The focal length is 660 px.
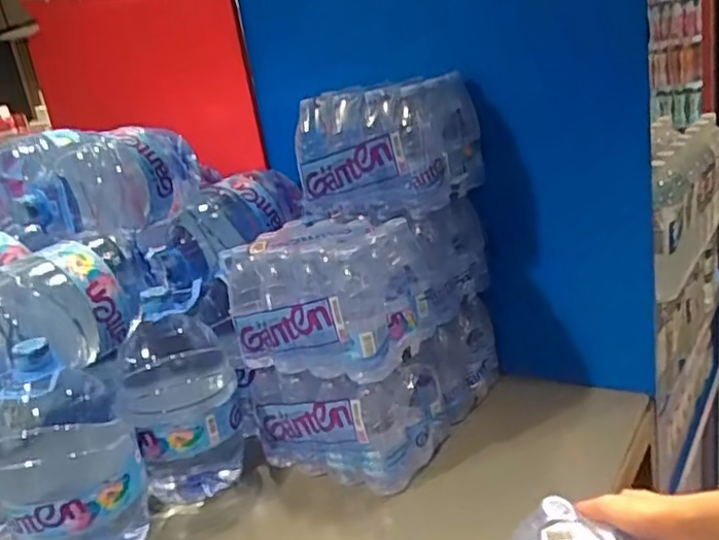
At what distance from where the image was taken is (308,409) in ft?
3.346

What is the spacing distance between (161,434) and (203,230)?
378mm

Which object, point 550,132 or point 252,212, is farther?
point 550,132

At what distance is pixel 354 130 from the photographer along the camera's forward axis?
104.2 centimetres

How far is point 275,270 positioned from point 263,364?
0.163 meters

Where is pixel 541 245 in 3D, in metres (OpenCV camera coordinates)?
(0.364, -0.048, 1.330)

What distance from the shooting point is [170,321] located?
1.081 meters

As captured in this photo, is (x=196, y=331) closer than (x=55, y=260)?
No

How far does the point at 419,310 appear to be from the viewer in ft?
3.300

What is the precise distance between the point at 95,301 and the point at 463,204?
591mm

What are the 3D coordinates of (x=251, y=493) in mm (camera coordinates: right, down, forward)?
(-172, 357, 1065)

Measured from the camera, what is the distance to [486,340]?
121.9cm

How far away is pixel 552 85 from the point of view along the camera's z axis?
1.552 m

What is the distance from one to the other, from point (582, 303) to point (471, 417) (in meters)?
0.394

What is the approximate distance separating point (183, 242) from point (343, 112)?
389 millimetres

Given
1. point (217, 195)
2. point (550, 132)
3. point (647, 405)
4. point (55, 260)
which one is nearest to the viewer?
point (55, 260)

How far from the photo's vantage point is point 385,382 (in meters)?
0.971

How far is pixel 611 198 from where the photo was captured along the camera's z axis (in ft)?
5.023

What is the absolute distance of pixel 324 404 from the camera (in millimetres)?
995

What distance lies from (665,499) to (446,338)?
522 millimetres

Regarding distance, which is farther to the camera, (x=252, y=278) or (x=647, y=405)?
(x=647, y=405)

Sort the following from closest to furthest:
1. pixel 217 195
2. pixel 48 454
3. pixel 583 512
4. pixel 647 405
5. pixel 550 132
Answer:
1. pixel 583 512
2. pixel 48 454
3. pixel 647 405
4. pixel 217 195
5. pixel 550 132

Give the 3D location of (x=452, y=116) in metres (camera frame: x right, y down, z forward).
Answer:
(0.145, -0.238, 1.037)
